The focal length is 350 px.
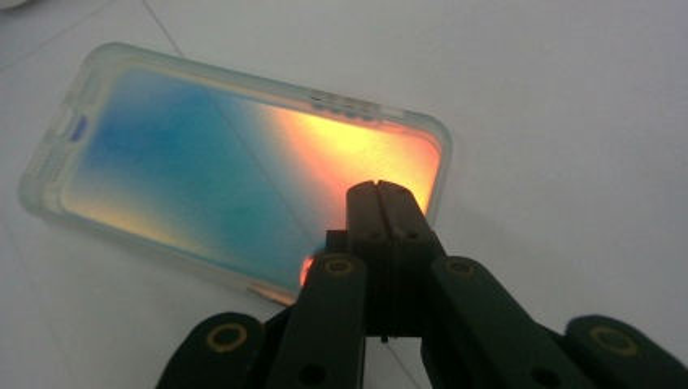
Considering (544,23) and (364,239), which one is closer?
(364,239)

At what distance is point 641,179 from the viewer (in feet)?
0.395

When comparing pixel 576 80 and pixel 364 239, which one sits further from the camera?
pixel 576 80

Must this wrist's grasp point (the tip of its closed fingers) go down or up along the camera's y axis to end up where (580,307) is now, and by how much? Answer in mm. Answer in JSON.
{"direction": "down", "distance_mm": 30}

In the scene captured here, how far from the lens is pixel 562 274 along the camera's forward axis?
11.5 centimetres

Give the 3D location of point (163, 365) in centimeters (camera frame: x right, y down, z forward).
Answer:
(-6.1, 5.8, 11.8)

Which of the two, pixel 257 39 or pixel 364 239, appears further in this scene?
pixel 257 39

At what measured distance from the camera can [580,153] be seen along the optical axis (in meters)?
0.124

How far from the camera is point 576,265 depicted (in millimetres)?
115

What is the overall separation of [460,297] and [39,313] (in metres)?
0.146

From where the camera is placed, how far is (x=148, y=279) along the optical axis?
125mm

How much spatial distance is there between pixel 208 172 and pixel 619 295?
5.77 inches

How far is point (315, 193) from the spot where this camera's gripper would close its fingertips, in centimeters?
2.5

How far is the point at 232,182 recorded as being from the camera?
0.432ft

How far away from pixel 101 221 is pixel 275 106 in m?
0.079

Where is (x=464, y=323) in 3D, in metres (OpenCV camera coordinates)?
(0.019, 0.020, 0.055)

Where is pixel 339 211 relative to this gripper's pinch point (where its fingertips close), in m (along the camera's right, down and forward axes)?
(-0.010, 0.000, 0.013)

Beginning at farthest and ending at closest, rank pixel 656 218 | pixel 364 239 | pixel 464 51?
pixel 464 51, pixel 656 218, pixel 364 239

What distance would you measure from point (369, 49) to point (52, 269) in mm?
146

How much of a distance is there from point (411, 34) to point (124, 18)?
126 millimetres

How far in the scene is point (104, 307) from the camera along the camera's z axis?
124 millimetres

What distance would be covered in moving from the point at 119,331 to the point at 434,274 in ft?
0.374

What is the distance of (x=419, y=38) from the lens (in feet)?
0.464

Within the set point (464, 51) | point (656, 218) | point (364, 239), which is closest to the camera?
point (364, 239)

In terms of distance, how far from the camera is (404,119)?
0.133 metres

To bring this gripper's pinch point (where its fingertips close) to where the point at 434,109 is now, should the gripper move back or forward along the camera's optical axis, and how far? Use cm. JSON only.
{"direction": "forward", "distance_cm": 2.1}

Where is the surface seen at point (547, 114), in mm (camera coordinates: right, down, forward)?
(75, -29, 129)
